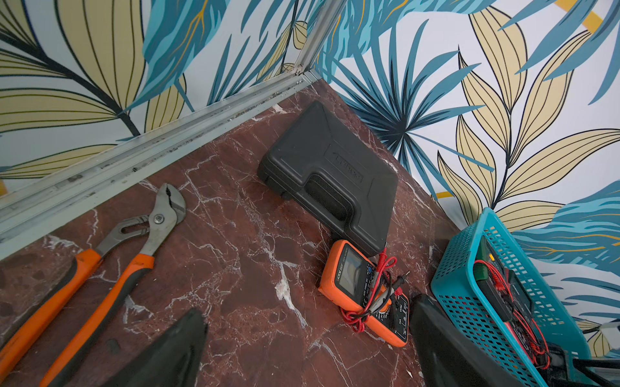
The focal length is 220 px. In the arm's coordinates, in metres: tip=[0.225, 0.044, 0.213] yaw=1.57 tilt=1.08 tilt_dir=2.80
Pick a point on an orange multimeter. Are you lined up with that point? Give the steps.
Orange multimeter: pixel (360, 288)
Spot straight below the gripper: (213, 320)
Error right in the picture: about 0.184 m
Error up in the picture: about 0.038 m
Picture right, in the arm's axes = (cos(yaw), sin(yaw)) = (cos(1.57), sin(1.57)) = (0.001, 1.000)
Picture up, in the arm's axes = (-sin(yaw), cos(yaw)) = (-1.000, 0.001)
Move = error right * picture right + error up * picture up = 0.184 * (0.001, 1.000) + 0.038 * (-1.000, 0.001) = (-0.038, 0.184) m
Goal = tip + move = (0.225, 0.044) + (-0.038, 0.184) = (0.187, 0.228) m
Length of the move = sqrt((-0.038)^2 + 0.184^2) = 0.188 m
Lined up (within 0.02 m)? 0.188 >= 0.02, so no
